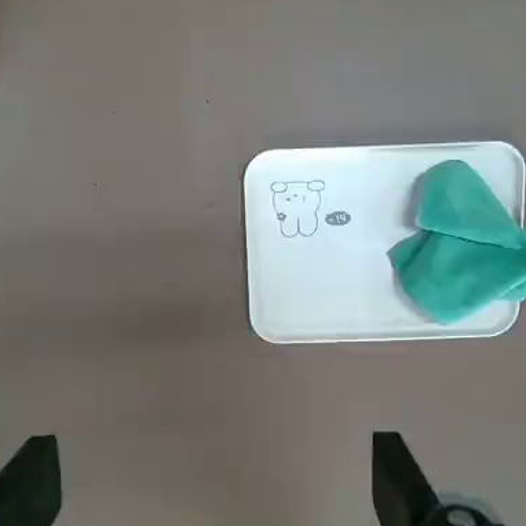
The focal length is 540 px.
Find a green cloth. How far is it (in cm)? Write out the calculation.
Position in the image: (472, 258)
Endpoints: (408, 296), (505, 208)
Size in the image = √((505 - 408)² + (296 - 208)²) = 131 px
Physical size ≈ 13.6 cm
Distance = focal length · physical size / size in the image = 540 · 13.6 / 131 = 56.1 cm
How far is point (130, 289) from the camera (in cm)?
61.6
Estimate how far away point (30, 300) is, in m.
0.62
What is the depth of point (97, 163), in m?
0.59
